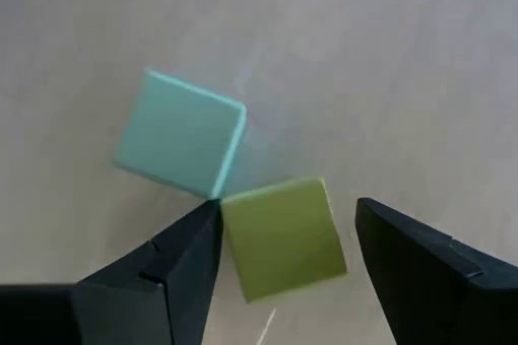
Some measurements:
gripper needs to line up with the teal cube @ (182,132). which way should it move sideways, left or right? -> left
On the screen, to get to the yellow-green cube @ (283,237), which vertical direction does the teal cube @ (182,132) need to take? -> down
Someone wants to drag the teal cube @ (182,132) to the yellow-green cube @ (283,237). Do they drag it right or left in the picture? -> right
